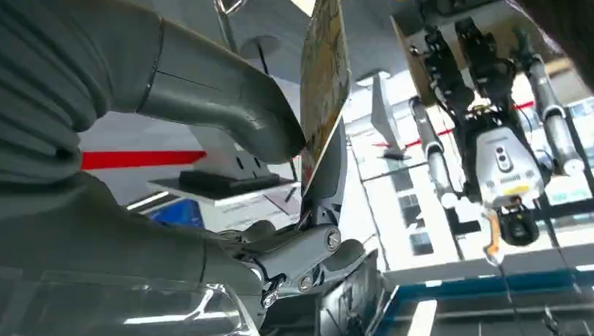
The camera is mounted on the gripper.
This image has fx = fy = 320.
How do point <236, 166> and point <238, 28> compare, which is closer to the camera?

Going with point <236, 166>.

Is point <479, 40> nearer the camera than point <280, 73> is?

Yep.

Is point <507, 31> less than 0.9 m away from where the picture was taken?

Nope.

